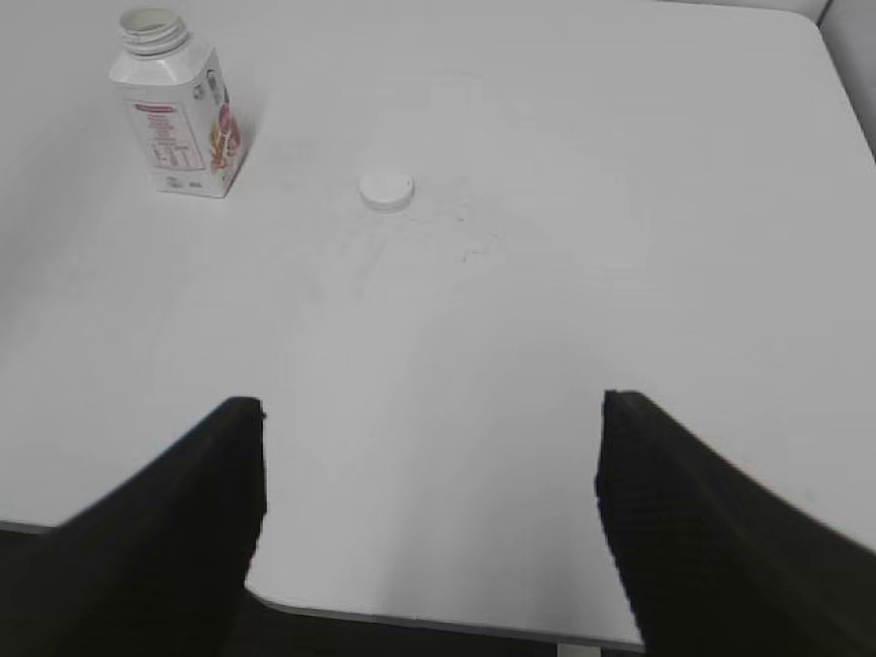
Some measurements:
Prompt: In the real world, how wide is the round white cap at (388, 192)?
Response: 3.9 cm.

Prompt: please estimate depth for the round white cap at (388, 192)
Response: 49.2 cm.

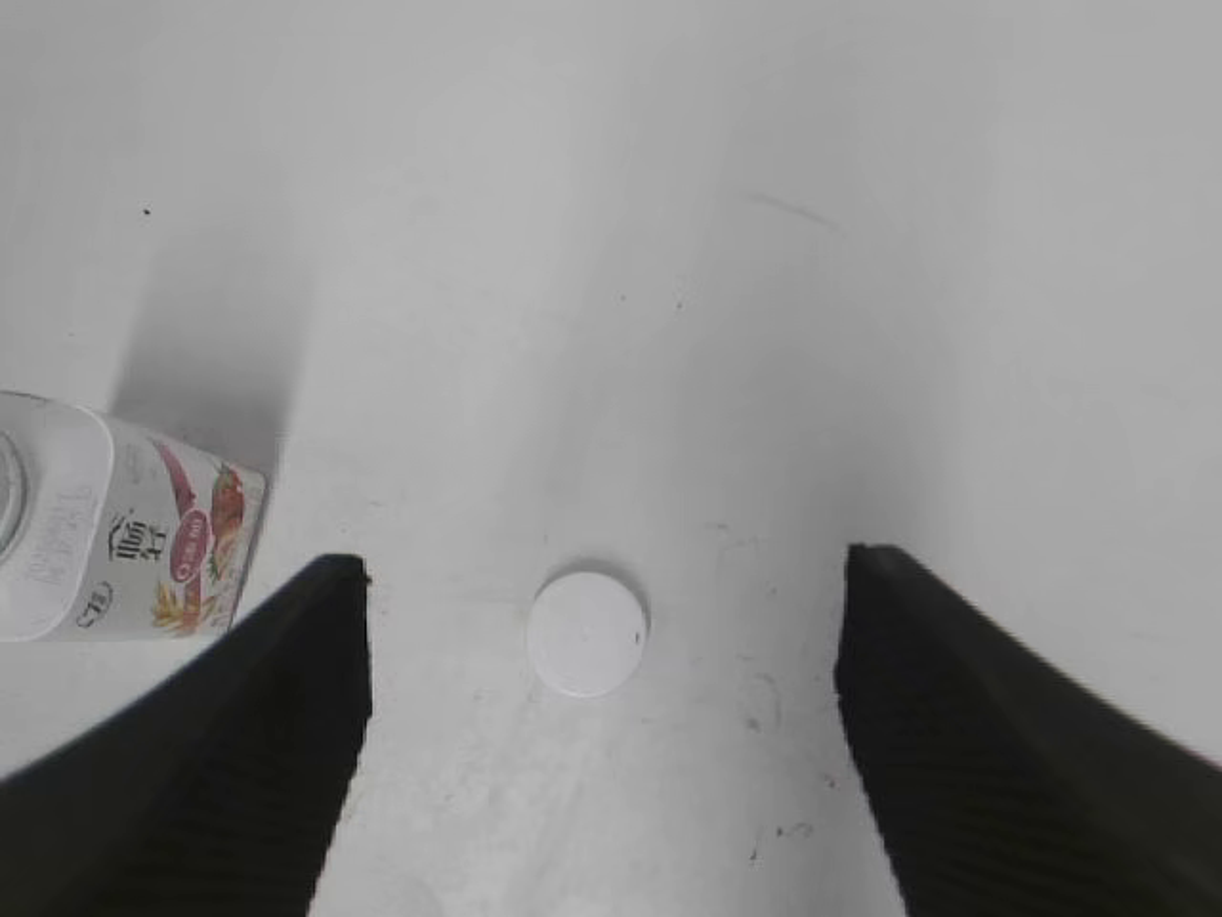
Prompt: please estimate depth for the round white cap at (587, 629)
Response: 30.6 cm.

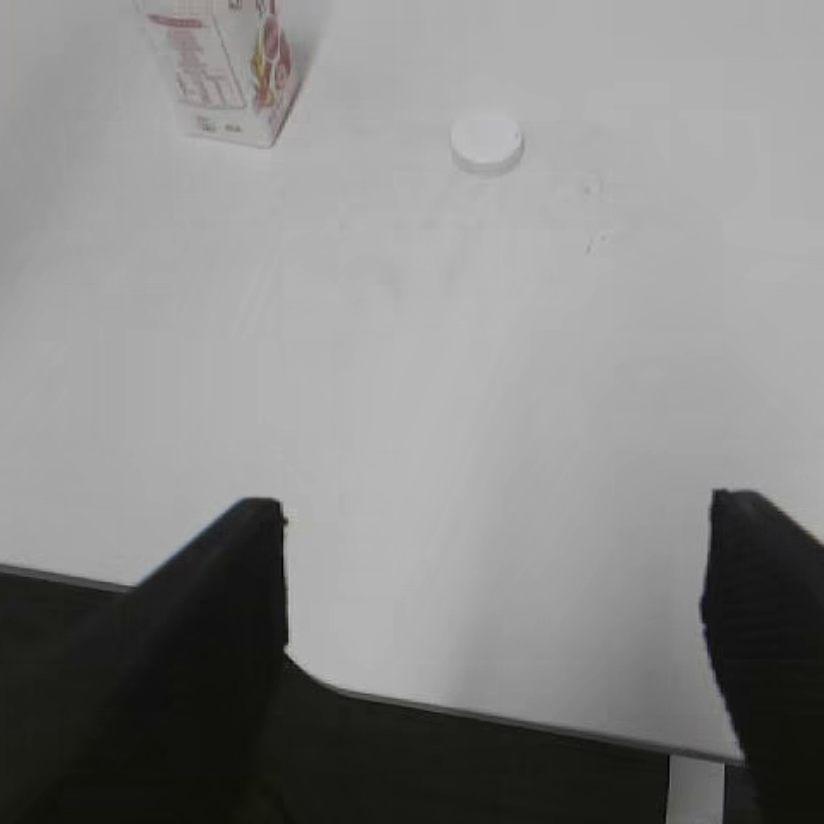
Prompt: please estimate depth for the round white cap at (486, 138)
Response: 47.0 cm.

